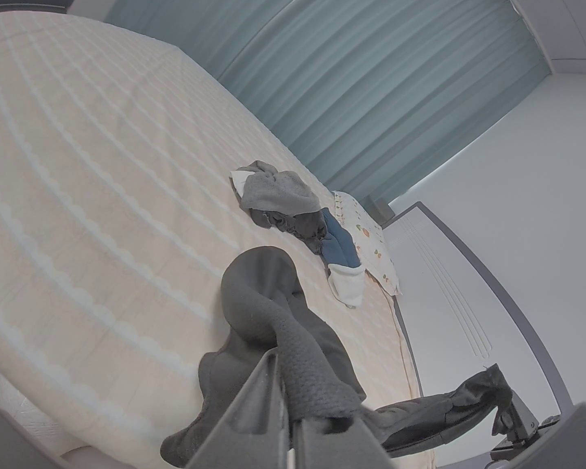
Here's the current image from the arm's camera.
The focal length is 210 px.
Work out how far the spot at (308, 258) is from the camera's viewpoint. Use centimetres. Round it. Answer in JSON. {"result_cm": 58}
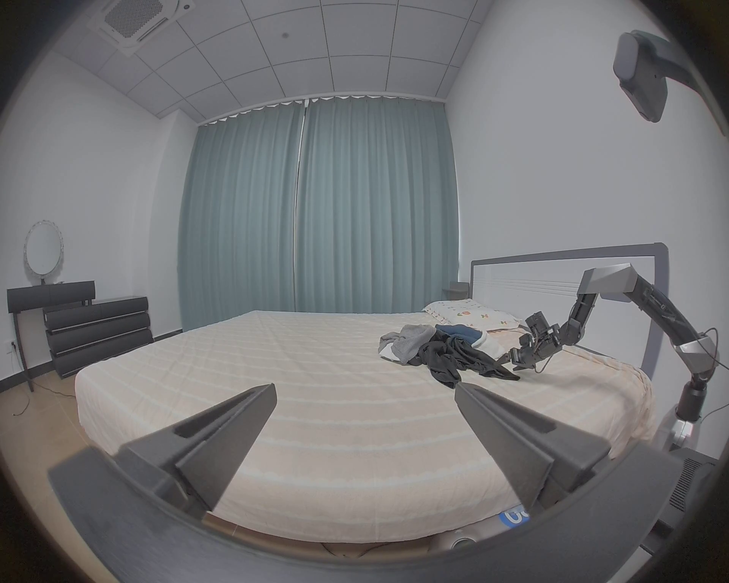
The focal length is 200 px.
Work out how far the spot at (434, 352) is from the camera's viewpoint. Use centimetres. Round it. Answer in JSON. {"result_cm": 65}
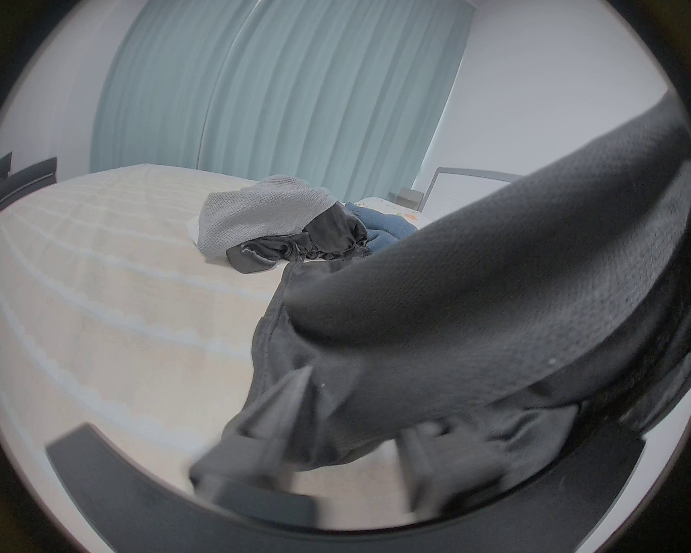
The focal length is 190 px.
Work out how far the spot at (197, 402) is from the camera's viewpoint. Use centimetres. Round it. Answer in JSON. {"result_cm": 9}
